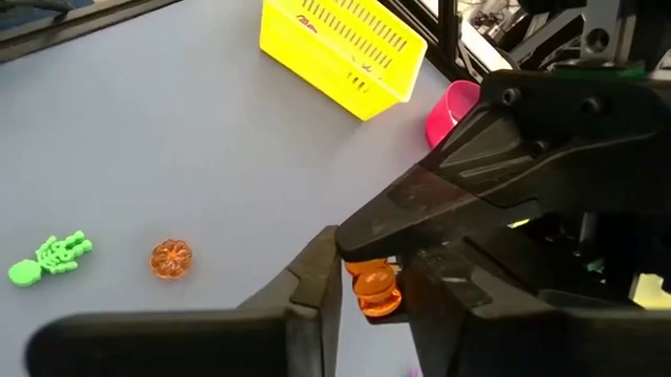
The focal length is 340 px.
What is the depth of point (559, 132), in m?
0.093
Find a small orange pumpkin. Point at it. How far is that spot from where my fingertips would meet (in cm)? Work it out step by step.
Where the fingertips would meet: at (367, 247), depth ≈ 10.9 cm
Small orange pumpkin: at (373, 290), depth ≈ 9.3 cm
Forward = object depth - fingertip depth = 9.3 - 10.9 = -1.6 cm
Right of the fingertips ≈ 0.0 cm
Down from the fingertips ≈ 0.9 cm
Straight-line distance = √(forward² + right² + down²) = √((-1.6)² + 0.0² + 0.9²) = 1.8 cm
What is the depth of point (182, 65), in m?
0.275
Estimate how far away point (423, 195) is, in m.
0.096
